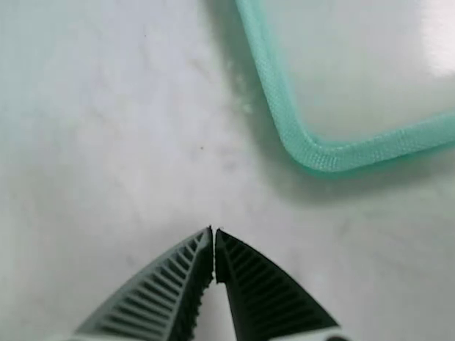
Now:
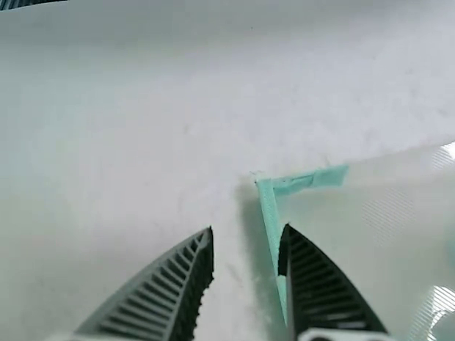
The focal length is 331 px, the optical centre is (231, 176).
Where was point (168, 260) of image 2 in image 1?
on the gripper
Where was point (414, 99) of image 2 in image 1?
out of view
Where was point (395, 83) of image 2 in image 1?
out of view
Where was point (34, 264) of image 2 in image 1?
out of view
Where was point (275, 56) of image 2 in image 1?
out of view
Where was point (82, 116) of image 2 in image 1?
out of view
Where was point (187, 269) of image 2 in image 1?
on the gripper
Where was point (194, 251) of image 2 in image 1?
on the gripper
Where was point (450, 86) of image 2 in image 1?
out of view
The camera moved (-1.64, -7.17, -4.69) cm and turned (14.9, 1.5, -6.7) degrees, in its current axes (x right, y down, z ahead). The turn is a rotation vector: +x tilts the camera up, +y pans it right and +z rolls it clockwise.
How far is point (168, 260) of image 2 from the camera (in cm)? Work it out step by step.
Match in image 1: it moves with the camera, so can't triangulate
Estimated depth ≈ 10.7 cm
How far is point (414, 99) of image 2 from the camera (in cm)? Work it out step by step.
Match in image 1: out of view, so can't triangulate
Estimated depth ≈ 26.8 cm
